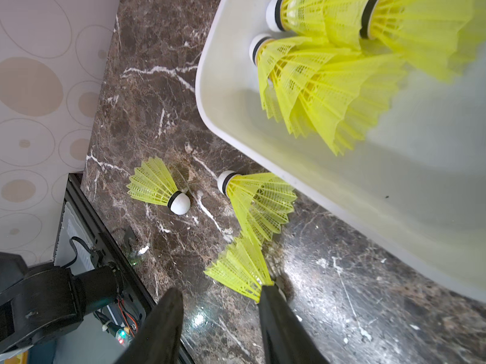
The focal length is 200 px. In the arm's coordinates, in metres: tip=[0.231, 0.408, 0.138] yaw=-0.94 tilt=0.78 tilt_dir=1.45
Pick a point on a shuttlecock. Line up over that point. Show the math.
Shuttlecock: pixel (152, 187)
Going straight down, the gripper lands at: (299, 242)
Gap right in the picture ≈ -0.170 m
Gap up in the picture ≈ 0.049 m
Picture right, in the arm's axes = (cos(yaw), sin(yaw)) = (cos(-0.94), sin(-0.94)) = (0.590, -0.808)
Picture up, in the arm's axes = (-sin(yaw), cos(yaw)) = (0.808, 0.590)
Move = gap right · picture right + gap up · picture up = -0.170 · (0.590, -0.808) + 0.049 · (0.808, 0.590) = (-0.061, 0.166) m
New position = tip + move = (0.231, 0.408) + (-0.061, 0.166) = (0.170, 0.574) m
Distance to move = √((-0.061)² + 0.166²) = 0.177 m
Lined up already (within 0.02 m)? 0.177 ≥ 0.02, so no
